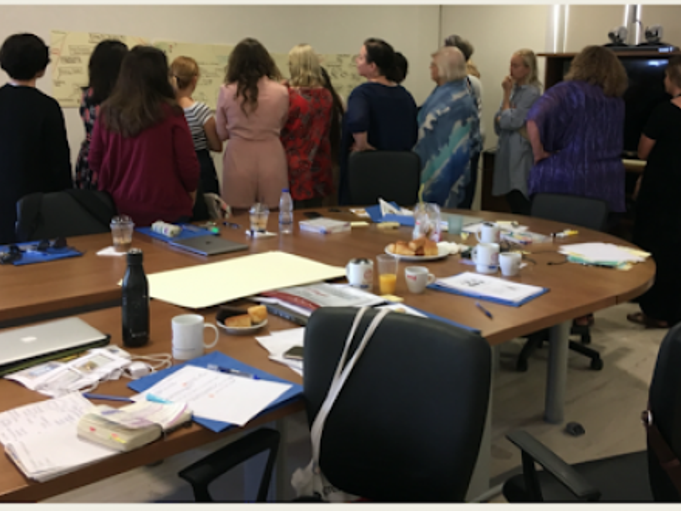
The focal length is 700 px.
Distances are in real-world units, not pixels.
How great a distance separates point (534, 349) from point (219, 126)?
89.2 inches

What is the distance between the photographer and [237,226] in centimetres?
330

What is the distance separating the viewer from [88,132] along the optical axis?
12.6ft

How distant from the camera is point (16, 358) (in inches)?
66.1

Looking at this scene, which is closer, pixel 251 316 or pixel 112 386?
pixel 112 386

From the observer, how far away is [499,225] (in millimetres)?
3169

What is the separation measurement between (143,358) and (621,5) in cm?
532

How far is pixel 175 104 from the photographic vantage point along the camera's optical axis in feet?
10.6

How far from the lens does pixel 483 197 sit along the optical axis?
6624 millimetres

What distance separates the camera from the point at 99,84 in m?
3.64

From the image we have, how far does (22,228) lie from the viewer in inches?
117

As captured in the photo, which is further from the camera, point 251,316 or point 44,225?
point 44,225

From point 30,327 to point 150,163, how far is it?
4.70 feet

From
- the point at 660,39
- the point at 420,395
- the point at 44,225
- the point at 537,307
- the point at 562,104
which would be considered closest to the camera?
the point at 420,395

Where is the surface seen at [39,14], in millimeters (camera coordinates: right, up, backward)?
(-2055, 1643, -4842)

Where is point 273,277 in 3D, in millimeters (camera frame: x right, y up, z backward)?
(-225, -75, -2366)

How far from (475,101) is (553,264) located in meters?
2.49

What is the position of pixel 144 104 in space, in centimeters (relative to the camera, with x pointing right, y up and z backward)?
(-86, 67, -312)

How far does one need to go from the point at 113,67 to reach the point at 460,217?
1.91 m

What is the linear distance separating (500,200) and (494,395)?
3.46 meters

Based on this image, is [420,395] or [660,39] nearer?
[420,395]

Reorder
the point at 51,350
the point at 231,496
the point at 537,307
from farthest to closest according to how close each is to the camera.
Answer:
the point at 231,496, the point at 537,307, the point at 51,350

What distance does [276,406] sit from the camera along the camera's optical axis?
1.51 meters
